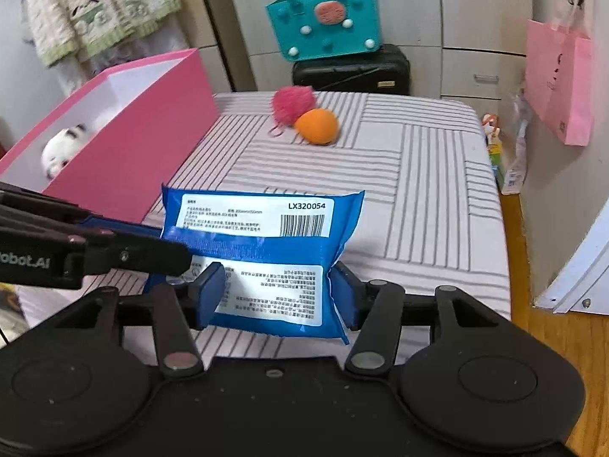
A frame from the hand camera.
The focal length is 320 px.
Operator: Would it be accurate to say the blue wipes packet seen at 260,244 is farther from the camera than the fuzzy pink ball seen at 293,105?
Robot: No
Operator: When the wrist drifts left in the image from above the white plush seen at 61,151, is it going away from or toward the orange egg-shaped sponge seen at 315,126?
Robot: Away from
